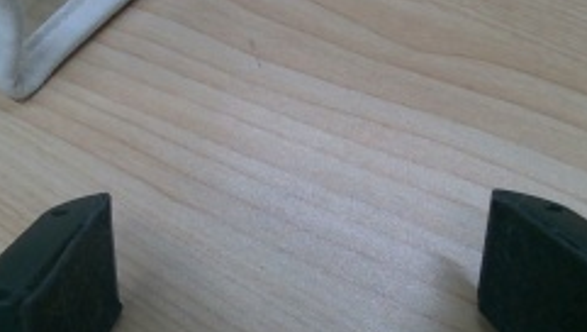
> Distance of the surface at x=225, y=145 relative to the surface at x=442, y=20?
Just about 7.0 cm.
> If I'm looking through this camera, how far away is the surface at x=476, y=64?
That's 14.0 cm.
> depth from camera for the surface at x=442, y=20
The depth is 14.8 cm.
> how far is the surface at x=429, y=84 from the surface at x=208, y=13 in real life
It comes to 6.1 cm.
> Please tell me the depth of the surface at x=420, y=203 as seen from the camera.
11.8 cm from the camera.
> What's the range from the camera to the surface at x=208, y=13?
The surface at x=208, y=13 sits about 14.4 cm away.
